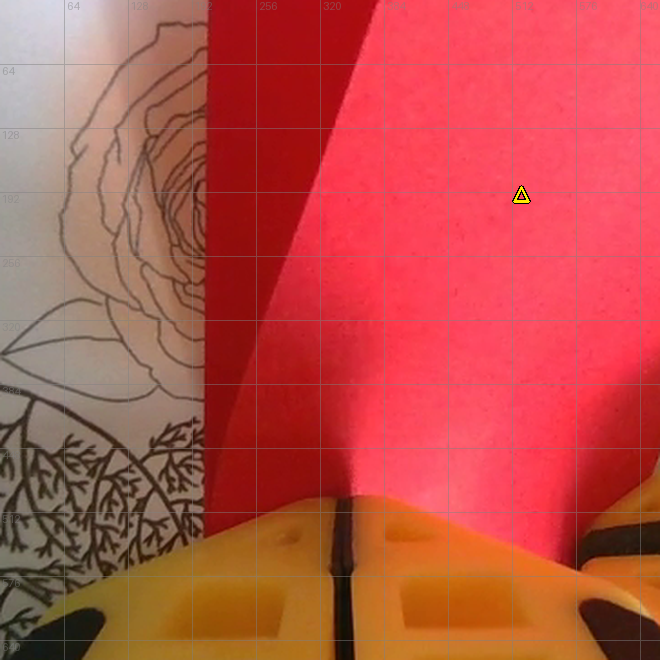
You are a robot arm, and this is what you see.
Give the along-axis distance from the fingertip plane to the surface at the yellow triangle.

0.020 meters

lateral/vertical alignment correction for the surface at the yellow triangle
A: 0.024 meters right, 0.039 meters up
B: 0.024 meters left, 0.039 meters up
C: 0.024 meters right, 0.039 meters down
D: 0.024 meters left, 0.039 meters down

A

